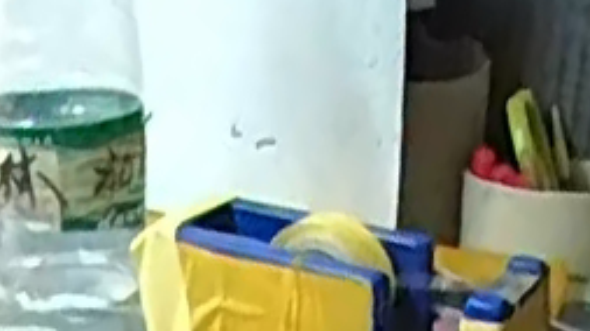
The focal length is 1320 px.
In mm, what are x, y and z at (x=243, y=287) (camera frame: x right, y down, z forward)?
(-17, 40, 440)

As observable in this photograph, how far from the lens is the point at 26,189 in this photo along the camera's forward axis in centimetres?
46.7

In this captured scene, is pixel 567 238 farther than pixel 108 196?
Yes

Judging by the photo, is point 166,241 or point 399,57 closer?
point 166,241

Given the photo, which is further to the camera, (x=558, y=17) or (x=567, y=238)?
(x=558, y=17)

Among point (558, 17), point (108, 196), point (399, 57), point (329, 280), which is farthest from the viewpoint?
point (558, 17)

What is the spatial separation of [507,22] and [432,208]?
14.8 centimetres

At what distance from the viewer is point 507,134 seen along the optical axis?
2.188 feet

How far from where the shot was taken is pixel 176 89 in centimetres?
68.9

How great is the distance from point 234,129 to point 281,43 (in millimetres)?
54

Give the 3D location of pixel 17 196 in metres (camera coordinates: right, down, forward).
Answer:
(-0.099, 0.011, 0.470)

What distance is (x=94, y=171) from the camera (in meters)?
0.468

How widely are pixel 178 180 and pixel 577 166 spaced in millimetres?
219

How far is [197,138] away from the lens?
0.697 m

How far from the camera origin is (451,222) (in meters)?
0.705

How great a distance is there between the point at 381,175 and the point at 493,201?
5.9 cm

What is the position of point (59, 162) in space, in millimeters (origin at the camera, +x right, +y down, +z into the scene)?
(-83, -1, 463)

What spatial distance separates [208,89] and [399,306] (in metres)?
0.260

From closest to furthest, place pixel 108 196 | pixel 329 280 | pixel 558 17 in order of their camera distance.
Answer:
pixel 329 280, pixel 108 196, pixel 558 17

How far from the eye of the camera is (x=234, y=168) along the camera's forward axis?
69.1 centimetres

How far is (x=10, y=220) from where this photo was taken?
47.7 centimetres

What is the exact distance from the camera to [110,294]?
0.520 metres

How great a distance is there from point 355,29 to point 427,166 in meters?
0.100
